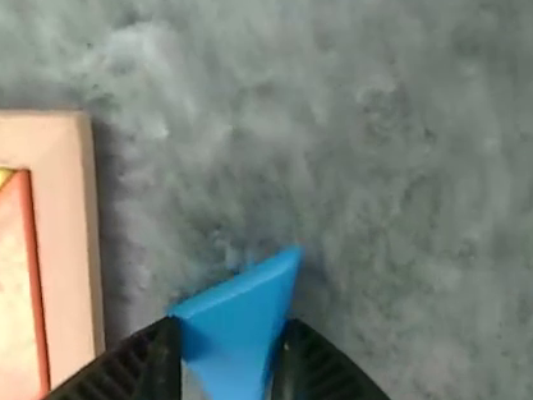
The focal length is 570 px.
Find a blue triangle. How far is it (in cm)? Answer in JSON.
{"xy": [239, 326], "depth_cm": 11.6}
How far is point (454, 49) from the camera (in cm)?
10.6
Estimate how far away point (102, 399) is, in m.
0.10
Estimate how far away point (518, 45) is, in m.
0.10
